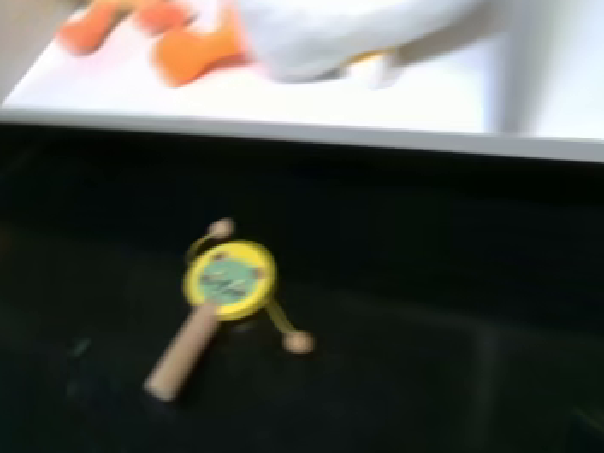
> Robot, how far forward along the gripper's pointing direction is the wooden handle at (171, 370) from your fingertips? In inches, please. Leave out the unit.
6.1
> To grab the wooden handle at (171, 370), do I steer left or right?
left
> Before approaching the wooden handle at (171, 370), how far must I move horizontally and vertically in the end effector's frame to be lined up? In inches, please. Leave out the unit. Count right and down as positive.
[-1.3, 5.2]
